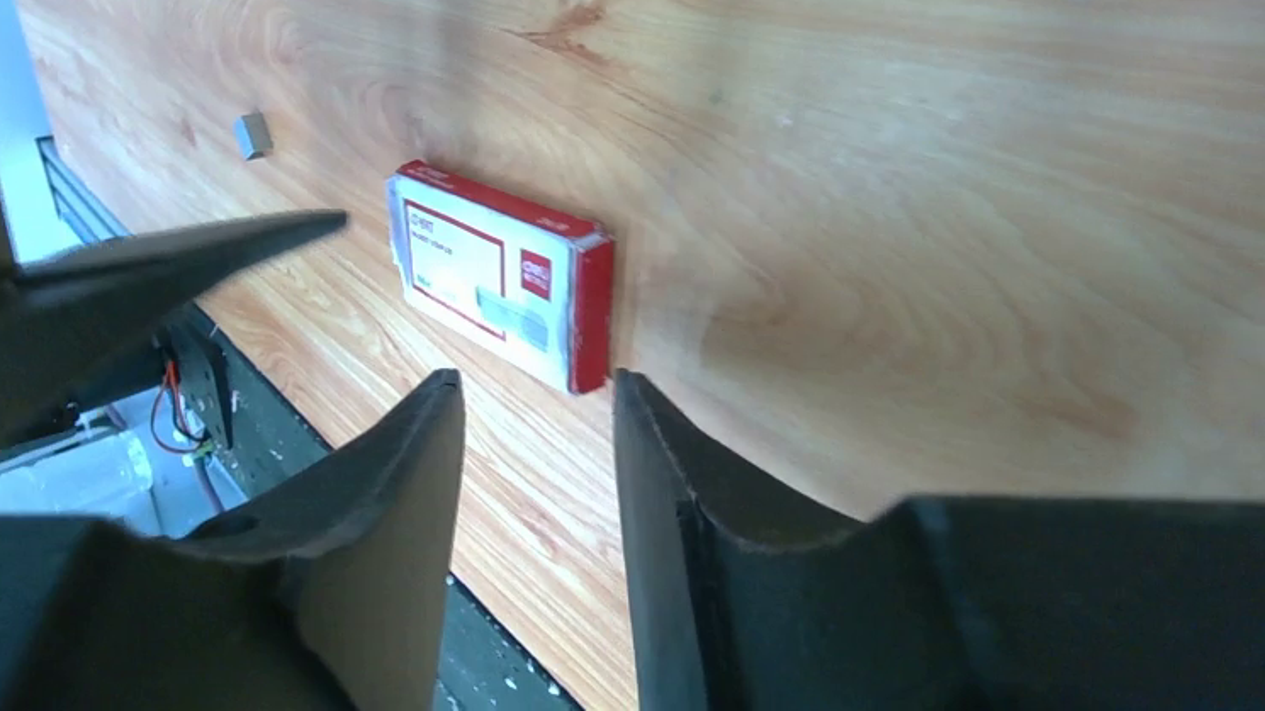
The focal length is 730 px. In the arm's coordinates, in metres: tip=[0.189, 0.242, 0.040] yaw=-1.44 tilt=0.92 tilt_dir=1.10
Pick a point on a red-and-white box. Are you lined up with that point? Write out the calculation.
Red-and-white box: pixel (505, 275)
Where the gripper would land if lowered vertically: (577, 356)
Error right in the picture ≈ -0.022 m
Error up in the picture ≈ 0.014 m
Picture right, in the arm's axes = (cos(yaw), sin(yaw)) = (cos(-1.44), sin(-1.44)) = (0.130, -0.991)
Picture up, in the arm's axes = (-sin(yaw), cos(yaw)) = (0.991, 0.130)
Move = error right · picture right + error up · picture up = -0.022 · (0.130, -0.991) + 0.014 · (0.991, 0.130) = (0.011, 0.024) m
Target = tip + move = (0.189, 0.242) + (0.011, 0.024) = (0.200, 0.266) m
Distance to move = √(0.011² + 0.024²) = 0.026 m
Lined up (within 0.02 m)? 0.026 ≥ 0.02, so no
